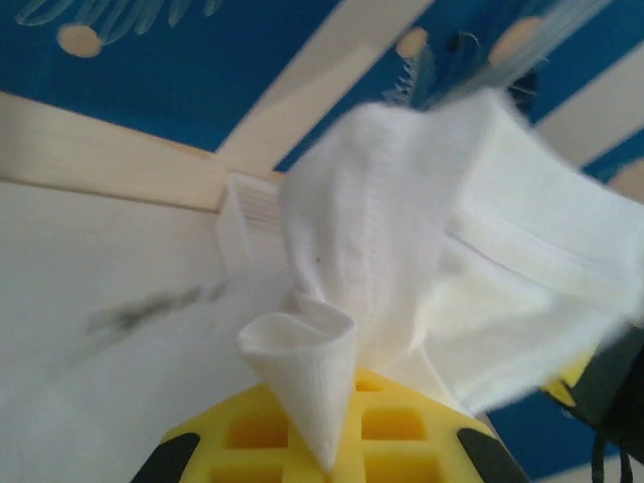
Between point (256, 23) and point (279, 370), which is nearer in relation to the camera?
point (279, 370)

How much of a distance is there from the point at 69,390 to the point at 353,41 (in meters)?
0.537

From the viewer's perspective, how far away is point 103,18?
0.380 metres

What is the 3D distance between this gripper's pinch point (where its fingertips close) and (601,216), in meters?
0.131

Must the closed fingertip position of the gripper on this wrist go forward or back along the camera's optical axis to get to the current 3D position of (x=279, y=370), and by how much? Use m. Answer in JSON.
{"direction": "back", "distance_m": 0.031}

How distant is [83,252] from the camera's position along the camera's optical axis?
0.484m

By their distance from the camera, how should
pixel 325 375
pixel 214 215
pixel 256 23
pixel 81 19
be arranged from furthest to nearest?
1. pixel 214 215
2. pixel 256 23
3. pixel 81 19
4. pixel 325 375

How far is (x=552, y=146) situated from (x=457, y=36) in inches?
10.44

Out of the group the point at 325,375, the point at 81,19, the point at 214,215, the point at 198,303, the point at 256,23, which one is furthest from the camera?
the point at 214,215

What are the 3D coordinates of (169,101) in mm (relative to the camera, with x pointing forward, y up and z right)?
(494, 175, -192)

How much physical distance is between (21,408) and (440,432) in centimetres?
42.9

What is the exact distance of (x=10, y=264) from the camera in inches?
16.42

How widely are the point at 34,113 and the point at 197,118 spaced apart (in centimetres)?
18.3

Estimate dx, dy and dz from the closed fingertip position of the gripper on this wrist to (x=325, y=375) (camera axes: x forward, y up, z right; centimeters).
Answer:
(-3.2, 1.4, -0.1)

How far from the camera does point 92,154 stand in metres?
0.509

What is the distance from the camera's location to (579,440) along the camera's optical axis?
2.136 ft

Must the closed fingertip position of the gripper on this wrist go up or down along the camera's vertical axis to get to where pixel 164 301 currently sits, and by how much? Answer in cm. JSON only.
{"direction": "down", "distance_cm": 4.6}

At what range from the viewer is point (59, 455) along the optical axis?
0.354 metres

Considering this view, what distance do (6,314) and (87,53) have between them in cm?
27.5

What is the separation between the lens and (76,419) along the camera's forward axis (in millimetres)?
379

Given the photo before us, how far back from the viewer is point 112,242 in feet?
1.712

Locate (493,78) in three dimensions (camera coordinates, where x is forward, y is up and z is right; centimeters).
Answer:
(73.5, 30.3, 32.0)

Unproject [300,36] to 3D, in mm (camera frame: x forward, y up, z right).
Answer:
(497, 258, -28)

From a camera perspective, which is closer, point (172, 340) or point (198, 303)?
point (172, 340)

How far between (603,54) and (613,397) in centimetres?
69.9

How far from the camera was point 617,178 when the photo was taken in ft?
2.114

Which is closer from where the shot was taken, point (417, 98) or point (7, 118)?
point (7, 118)
